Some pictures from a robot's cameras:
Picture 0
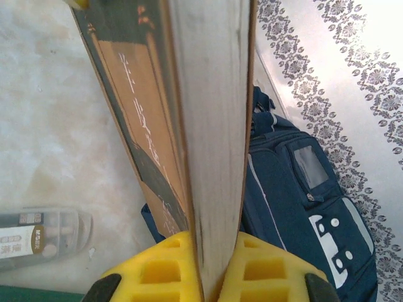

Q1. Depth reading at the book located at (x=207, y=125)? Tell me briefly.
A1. Depth: 0.048 m.

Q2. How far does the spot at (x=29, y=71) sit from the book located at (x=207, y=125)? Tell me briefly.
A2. Around 0.295 m.

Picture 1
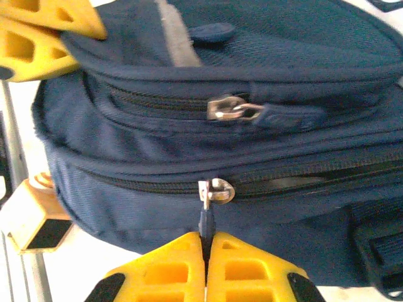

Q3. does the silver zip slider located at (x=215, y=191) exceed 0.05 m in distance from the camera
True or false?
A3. True

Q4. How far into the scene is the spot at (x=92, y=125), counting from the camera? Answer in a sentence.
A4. The depth is 0.107 m.

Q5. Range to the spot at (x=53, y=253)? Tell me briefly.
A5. About 0.319 m from the camera.

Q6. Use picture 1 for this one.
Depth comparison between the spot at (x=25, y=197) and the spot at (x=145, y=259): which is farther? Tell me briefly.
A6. Farther: the spot at (x=25, y=197)

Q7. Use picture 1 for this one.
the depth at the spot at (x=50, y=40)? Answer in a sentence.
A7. That's 0.104 m.

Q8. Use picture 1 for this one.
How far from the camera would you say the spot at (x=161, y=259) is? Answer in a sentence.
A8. It's roughly 0.071 m from the lens.

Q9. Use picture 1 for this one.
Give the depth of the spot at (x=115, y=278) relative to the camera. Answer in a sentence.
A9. Its depth is about 0.062 m.

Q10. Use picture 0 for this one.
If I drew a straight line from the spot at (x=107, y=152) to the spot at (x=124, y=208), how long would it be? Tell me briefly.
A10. Roughly 0.068 m.

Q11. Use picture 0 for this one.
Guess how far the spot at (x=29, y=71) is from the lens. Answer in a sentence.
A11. It's 0.262 m away.

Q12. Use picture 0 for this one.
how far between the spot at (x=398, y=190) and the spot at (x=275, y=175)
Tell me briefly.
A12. Looks like 0.298 m.

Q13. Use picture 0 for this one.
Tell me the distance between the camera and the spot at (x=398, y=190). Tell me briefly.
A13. About 0.481 m from the camera.

